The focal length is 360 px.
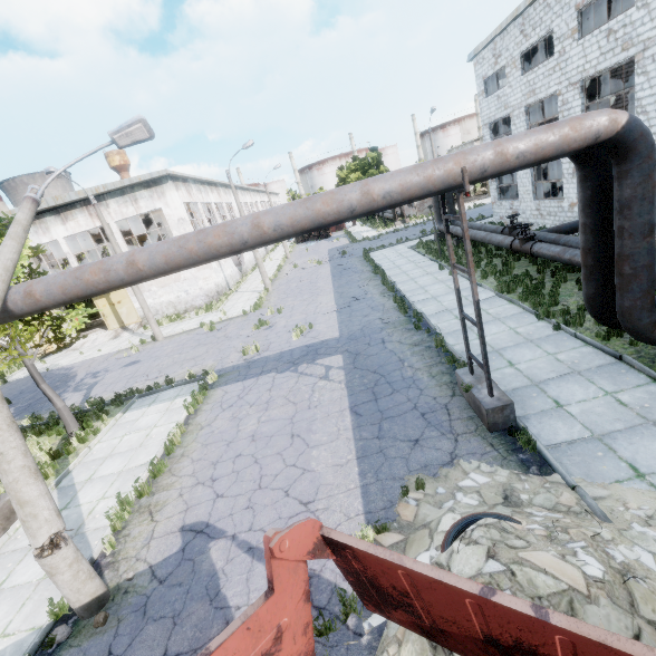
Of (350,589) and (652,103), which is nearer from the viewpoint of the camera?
(350,589)

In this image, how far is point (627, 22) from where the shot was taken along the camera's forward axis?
12.3 metres

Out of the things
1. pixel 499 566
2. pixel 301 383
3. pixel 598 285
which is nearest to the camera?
pixel 499 566

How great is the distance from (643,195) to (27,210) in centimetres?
1123

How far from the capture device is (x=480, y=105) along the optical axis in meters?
24.0

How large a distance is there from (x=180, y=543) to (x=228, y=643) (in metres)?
5.73

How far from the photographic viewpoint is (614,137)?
555cm

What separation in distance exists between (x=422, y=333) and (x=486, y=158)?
7.70 metres

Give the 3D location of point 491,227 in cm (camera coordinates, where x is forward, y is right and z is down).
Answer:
(2011, 939, -579)

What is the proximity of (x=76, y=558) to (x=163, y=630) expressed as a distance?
1862mm

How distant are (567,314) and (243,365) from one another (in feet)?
37.9

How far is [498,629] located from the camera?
2.34m

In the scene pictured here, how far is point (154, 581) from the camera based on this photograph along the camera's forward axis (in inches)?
253

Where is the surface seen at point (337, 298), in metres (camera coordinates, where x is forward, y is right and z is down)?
(20.23, 0.57, -1.69)

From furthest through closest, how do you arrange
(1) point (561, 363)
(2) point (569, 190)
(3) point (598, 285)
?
(2) point (569, 190)
(1) point (561, 363)
(3) point (598, 285)

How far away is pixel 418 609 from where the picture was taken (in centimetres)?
286

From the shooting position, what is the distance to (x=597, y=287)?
24.3 ft

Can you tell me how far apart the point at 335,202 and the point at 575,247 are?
12.0 meters

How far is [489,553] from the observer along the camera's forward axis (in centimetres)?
416

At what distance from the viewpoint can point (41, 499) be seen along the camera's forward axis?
5717mm

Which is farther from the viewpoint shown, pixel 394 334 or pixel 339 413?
pixel 394 334

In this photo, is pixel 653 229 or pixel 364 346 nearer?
pixel 653 229

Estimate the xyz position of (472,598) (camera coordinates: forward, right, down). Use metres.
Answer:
(2.24, 0.91, 1.70)
